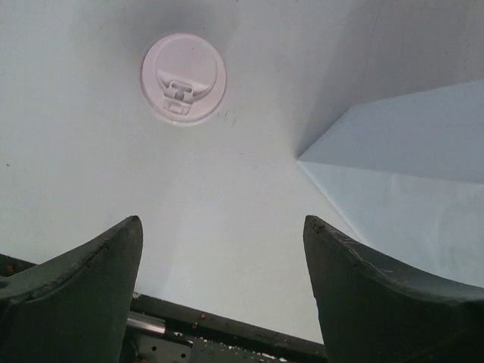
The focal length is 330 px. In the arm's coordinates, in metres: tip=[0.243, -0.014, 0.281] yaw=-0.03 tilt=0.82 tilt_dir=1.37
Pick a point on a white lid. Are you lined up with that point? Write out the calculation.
White lid: at (182, 68)
Spot straight below the gripper: (185, 181)
Offset right in the picture ~ -0.007 m
Offset up in the picture ~ 0.114 m
Picture right, in the arm's axes = (cos(yaw), sin(yaw)) = (cos(-0.03), sin(-0.03)) = (1.000, -0.030)
Picture up, in the arm's axes = (-sin(yaw), cos(yaw)) = (0.030, 1.000)
Move = offset right * picture right + offset up * picture up = -0.007 * (1.000, -0.030) + 0.114 * (0.030, 1.000) = (-0.004, 0.114) m
Goal = tip + move = (0.243, -0.014) + (-0.004, 0.114) = (0.239, 0.100) m
Length of the move = sqrt((-0.004)**2 + 0.114**2) = 0.114 m
Lined up (within 0.02 m)? 0.114 >= 0.02, so no
